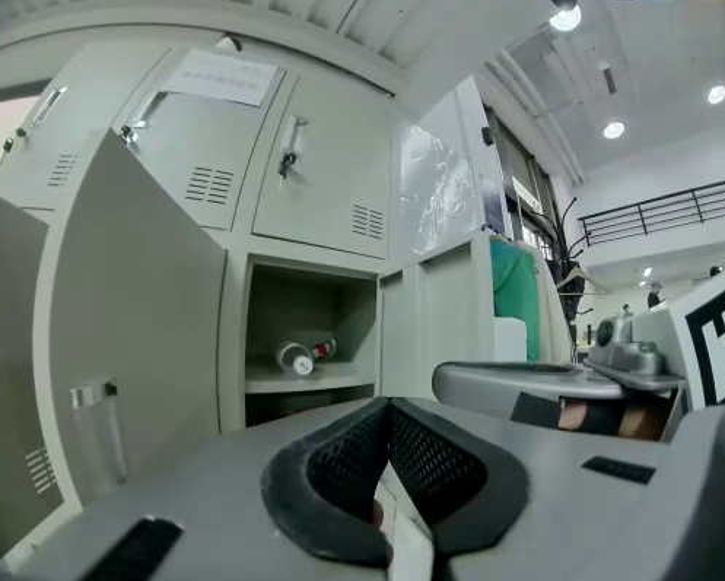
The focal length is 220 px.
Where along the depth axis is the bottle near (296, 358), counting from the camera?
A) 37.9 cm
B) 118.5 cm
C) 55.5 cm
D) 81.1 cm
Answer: A)
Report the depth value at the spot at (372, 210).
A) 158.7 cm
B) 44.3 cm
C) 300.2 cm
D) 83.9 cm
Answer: B)
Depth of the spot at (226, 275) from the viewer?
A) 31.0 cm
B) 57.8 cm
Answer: A)
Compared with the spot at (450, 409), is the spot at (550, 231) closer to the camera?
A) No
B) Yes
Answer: A)
